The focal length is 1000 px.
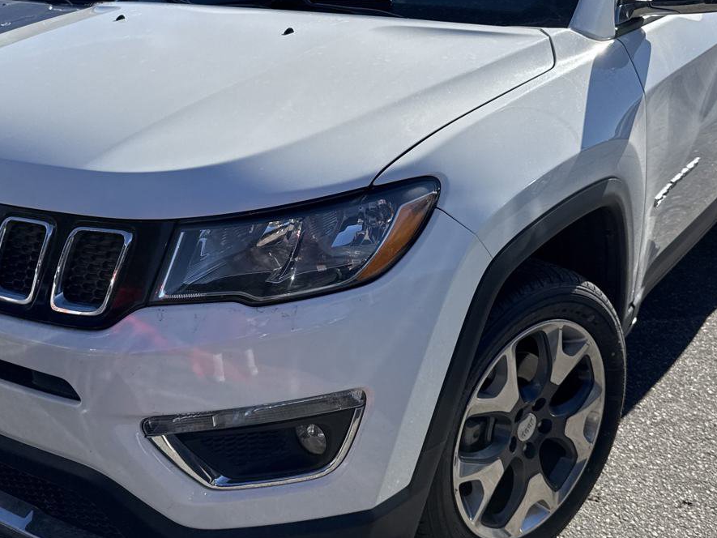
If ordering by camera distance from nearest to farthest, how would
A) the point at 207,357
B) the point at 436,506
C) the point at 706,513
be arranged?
the point at 207,357
the point at 436,506
the point at 706,513

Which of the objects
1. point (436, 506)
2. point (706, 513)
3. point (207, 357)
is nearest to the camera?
point (207, 357)

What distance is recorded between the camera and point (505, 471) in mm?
2429

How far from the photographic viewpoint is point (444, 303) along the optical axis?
196 centimetres

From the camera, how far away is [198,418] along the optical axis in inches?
73.2

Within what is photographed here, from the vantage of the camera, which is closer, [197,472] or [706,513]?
[197,472]

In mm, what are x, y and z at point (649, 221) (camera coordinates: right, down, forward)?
(829, -136, 2860)

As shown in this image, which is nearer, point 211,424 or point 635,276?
point 211,424

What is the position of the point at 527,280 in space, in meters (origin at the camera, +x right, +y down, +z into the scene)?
(0.39, 0.03, 2.31)

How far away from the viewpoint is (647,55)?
2.76m

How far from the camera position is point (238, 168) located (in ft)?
6.22

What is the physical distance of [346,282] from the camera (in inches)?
73.6

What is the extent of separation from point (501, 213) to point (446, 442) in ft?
1.60

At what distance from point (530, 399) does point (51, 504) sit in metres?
1.12

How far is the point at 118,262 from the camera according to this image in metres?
1.86

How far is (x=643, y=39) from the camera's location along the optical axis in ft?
9.10

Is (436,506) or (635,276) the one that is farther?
(635,276)

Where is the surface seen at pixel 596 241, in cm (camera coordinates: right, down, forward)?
(62, -7, 262)

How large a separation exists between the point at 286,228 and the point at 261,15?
1.19 m

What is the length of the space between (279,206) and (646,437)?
1832 millimetres

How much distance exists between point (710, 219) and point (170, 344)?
7.93ft

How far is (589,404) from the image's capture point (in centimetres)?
258

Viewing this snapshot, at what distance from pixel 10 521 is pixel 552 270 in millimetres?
1328
